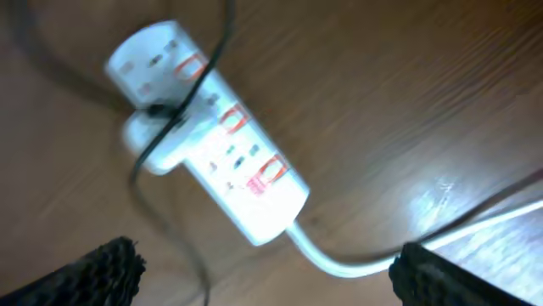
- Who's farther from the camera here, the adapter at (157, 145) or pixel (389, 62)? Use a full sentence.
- Between the adapter at (157, 145) and pixel (389, 62), the more distant from the lens is pixel (389, 62).
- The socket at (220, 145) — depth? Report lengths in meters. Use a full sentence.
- In camera coordinates, the socket at (220, 145) has a depth of 0.236 meters.
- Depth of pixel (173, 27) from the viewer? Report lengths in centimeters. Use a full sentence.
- Measured from the camera, pixel (173, 27) is 23.0 centimeters away.
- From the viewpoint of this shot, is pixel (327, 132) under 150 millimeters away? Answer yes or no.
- no
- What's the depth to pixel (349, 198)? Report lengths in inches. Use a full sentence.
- In camera coordinates, pixel (349, 198) has a depth of 10.4 inches.
